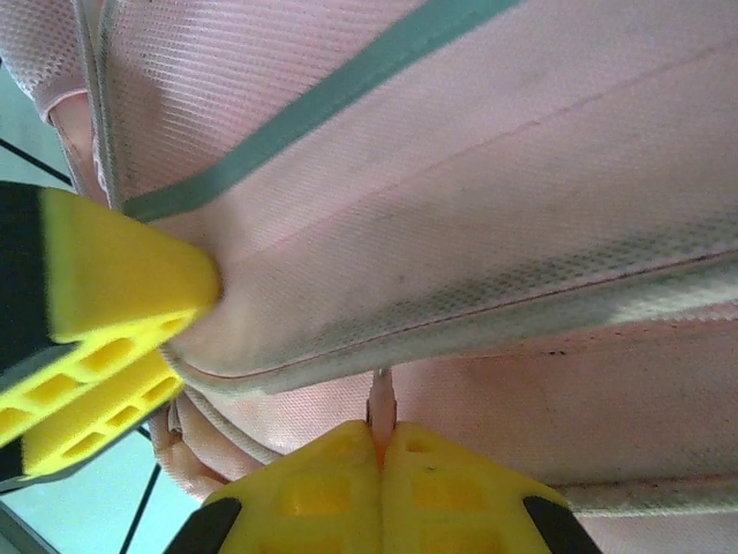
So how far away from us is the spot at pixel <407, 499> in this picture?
0.064 metres

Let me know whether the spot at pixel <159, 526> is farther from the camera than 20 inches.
no

